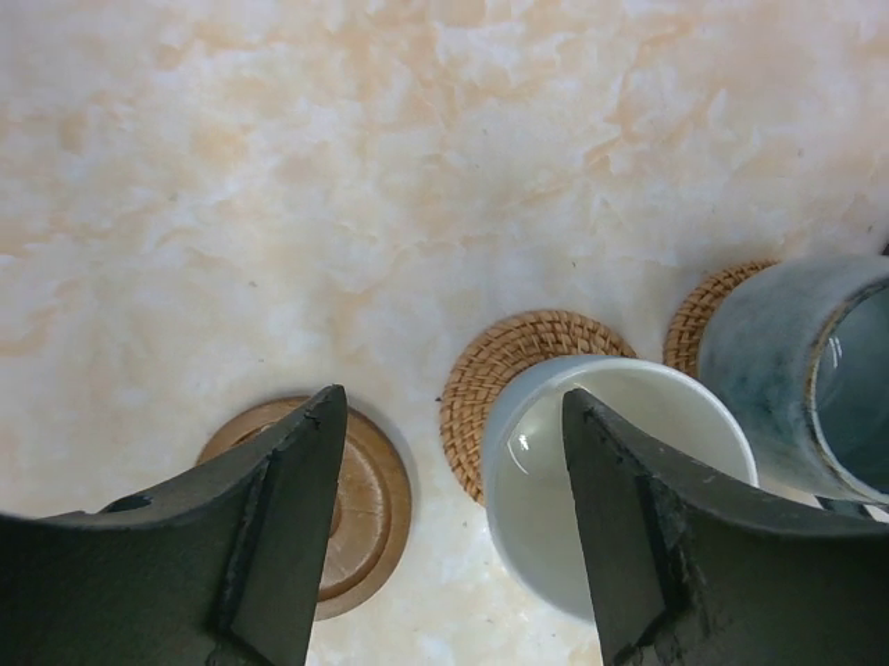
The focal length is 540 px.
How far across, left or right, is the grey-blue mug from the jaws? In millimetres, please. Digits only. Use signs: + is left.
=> -114
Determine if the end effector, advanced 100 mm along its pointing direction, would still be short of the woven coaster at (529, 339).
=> no
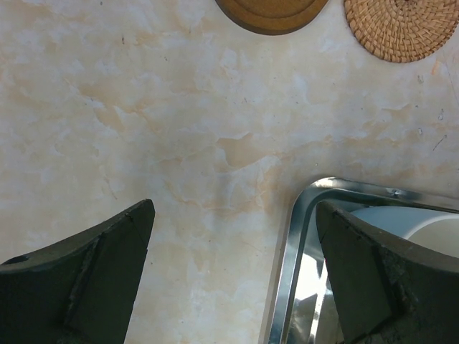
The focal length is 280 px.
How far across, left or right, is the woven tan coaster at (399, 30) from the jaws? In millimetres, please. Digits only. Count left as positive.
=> -143
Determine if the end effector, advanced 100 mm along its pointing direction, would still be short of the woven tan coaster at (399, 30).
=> yes
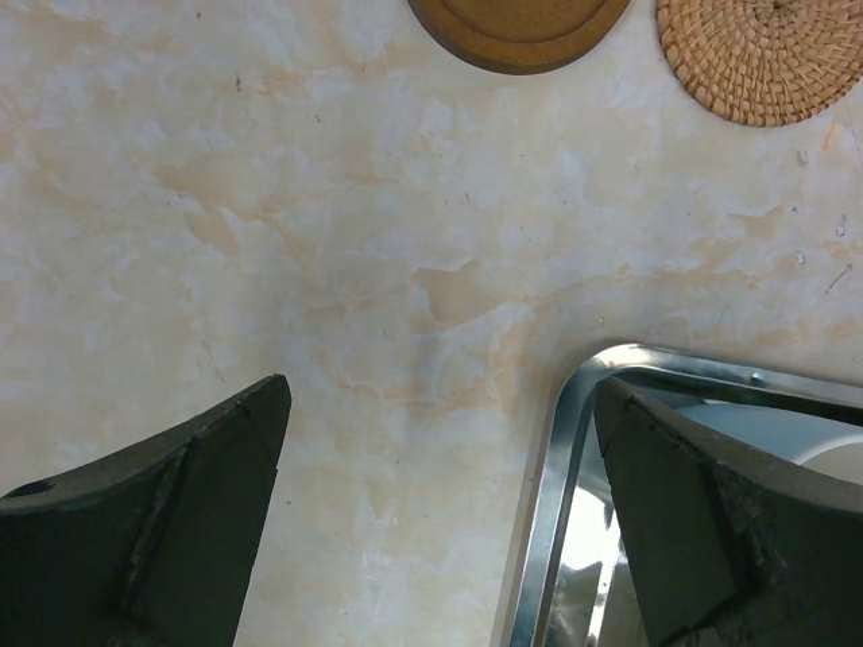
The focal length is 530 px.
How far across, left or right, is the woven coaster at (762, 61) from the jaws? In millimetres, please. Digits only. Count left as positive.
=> -147
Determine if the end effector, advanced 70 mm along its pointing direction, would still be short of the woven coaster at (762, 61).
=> yes
